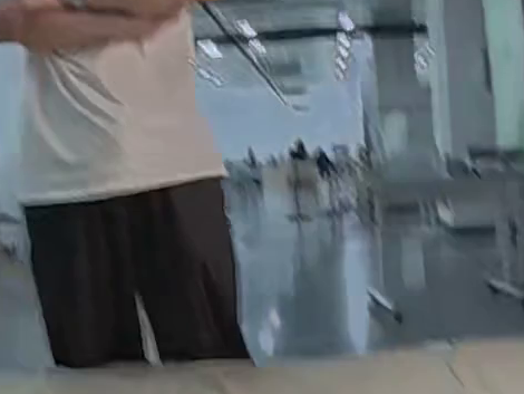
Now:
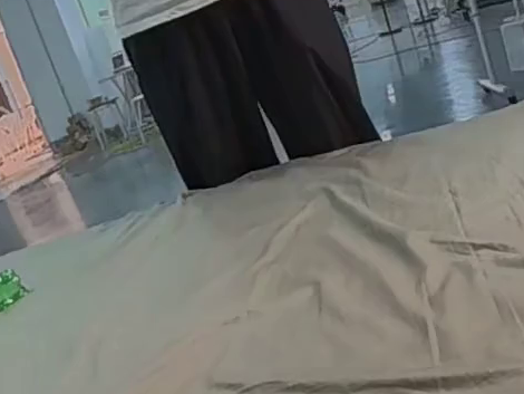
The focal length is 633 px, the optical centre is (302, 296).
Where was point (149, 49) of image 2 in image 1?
[46, 221]
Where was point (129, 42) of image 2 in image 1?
[29, 209]
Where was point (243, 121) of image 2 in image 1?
[121, 308]
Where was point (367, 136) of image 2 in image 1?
[237, 352]
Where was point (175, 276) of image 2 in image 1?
out of view
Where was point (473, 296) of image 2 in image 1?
out of view
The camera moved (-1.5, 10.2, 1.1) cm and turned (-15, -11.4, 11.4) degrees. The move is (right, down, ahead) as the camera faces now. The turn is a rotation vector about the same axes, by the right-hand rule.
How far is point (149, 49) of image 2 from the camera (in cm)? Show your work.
Match in image 1: (46, 221)
Lens distortion: too large to triangulate
Estimated depth ≈ 108.1 cm
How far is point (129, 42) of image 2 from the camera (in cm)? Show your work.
Match in image 1: (29, 209)
Lens distortion: too large to triangulate
Estimated depth ≈ 109.7 cm
